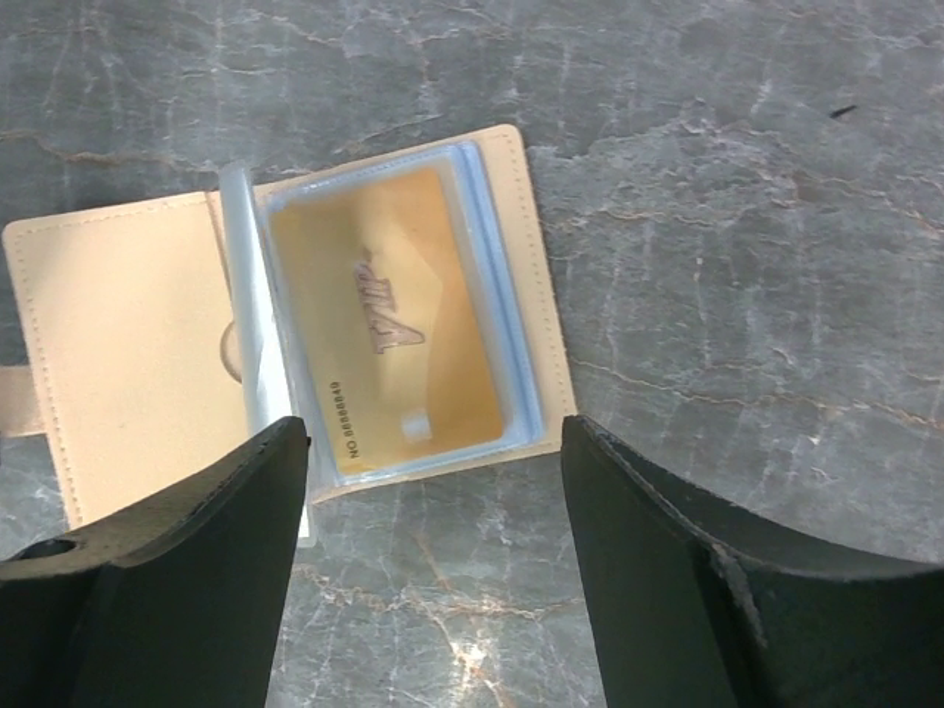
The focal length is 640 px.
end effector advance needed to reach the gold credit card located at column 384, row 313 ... 5.8 cm
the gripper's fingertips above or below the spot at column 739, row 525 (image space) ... Above
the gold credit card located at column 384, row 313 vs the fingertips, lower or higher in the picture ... Higher
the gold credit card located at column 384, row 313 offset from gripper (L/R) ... Left 1.6 cm
